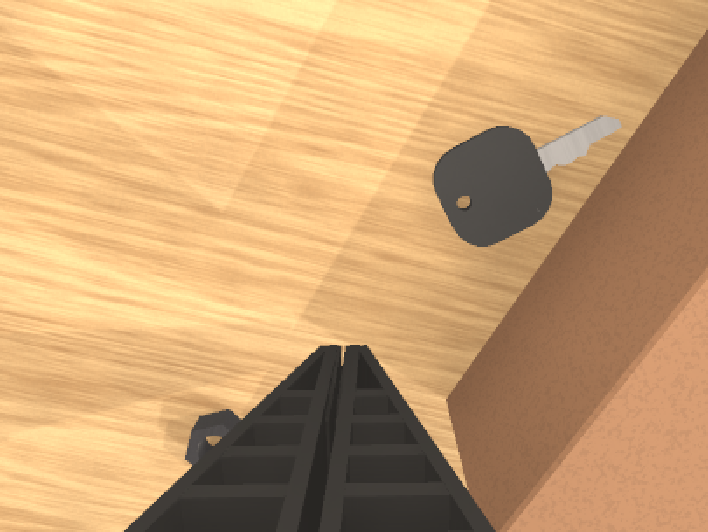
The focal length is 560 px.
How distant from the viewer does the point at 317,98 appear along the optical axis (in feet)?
0.468

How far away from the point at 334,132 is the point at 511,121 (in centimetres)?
4.6

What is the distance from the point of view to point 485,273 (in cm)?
15.4

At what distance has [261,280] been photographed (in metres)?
0.157

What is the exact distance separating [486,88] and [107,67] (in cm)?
9.5

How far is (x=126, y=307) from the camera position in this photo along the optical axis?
16.0 cm

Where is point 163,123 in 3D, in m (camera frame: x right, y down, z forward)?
(-0.048, -0.036, 0.146)

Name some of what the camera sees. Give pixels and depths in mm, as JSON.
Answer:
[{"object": "key", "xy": [506, 179], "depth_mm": 144}, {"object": "nut", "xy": [207, 427], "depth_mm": 161}]

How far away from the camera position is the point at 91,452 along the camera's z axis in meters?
0.174

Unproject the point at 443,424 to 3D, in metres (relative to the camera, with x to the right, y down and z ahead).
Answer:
(0.027, 0.048, 0.168)

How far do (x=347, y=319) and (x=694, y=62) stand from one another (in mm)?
110

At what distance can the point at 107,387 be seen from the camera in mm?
168

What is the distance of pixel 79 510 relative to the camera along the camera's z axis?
0.591 feet

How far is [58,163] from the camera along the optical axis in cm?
15.0
